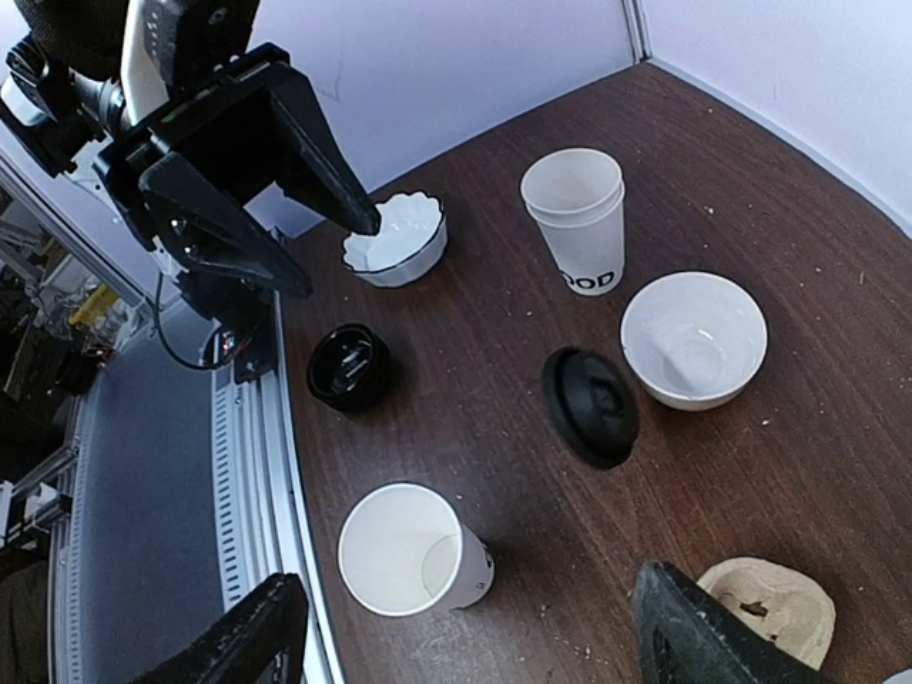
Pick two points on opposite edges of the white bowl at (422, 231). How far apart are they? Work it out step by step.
Physical span: about 13.1 cm
Opposite edges: (365, 278), (439, 201)
Apparent span = sqrt((439 - 365)^2 + (278 - 201)^2) = 107 px
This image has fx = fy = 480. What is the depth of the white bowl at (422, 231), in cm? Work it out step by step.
Depth = focal length * physical span / apparent span = 480 * 13.1 / 107 = 58.8 cm
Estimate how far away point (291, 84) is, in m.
0.180
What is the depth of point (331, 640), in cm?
36.2
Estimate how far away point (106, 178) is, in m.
0.147
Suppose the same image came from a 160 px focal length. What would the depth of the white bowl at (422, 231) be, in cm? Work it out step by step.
Depth = focal length * physical span / apparent span = 160 * 13.1 / 107 = 19.6 cm
